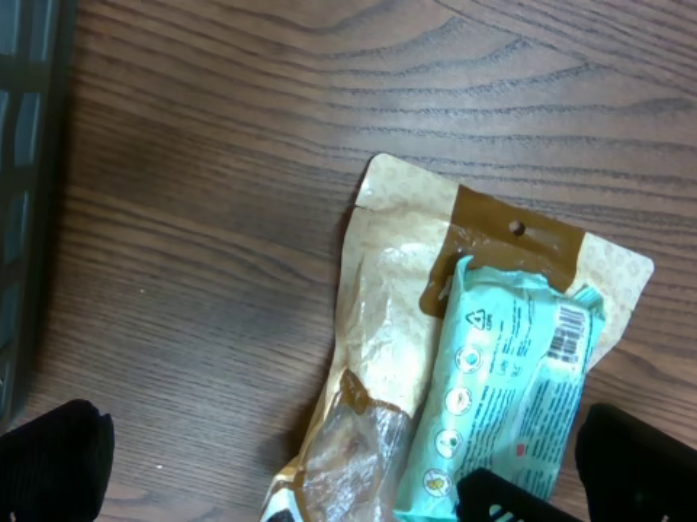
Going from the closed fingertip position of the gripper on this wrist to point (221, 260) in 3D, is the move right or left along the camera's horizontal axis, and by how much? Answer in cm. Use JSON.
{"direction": "left", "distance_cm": 5.8}

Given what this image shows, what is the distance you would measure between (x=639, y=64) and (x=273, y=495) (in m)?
0.269

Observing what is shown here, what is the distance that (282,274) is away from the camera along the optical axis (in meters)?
0.234

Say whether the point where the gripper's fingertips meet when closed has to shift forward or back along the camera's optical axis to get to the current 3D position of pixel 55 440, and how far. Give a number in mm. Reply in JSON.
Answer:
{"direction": "back", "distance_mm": 19}

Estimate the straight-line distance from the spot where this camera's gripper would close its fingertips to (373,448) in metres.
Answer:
0.140

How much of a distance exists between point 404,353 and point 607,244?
0.112m

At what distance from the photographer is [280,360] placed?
0.247 meters

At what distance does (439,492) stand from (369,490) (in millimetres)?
35

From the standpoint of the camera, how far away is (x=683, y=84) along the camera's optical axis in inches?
8.72

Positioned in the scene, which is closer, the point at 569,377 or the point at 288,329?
the point at 569,377

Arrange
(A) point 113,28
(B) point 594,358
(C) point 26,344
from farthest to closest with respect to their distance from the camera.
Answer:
(B) point 594,358 → (C) point 26,344 → (A) point 113,28

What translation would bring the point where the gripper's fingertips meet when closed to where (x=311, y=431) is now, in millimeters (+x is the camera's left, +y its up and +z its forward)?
(15, -54, 148)

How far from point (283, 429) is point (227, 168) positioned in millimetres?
143

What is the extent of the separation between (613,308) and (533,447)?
8.1cm

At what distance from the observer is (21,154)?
0.161m

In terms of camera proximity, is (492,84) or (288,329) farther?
(288,329)

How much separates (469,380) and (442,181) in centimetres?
9.1

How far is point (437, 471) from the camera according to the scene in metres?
0.210

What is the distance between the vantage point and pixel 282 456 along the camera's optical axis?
0.262 metres

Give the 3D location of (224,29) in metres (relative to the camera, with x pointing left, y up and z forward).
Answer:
(0.054, 0.101, 0.202)

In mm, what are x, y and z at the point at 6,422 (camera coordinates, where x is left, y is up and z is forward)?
(163, -77, 215)

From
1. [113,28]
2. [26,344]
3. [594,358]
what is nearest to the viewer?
[113,28]

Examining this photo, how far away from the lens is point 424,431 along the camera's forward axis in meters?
0.215

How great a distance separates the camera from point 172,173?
0.217 meters

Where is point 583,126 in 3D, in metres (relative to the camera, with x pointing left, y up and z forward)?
(-0.109, 0.063, 0.224)

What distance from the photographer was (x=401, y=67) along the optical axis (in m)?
0.211

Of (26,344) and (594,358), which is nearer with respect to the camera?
(26,344)
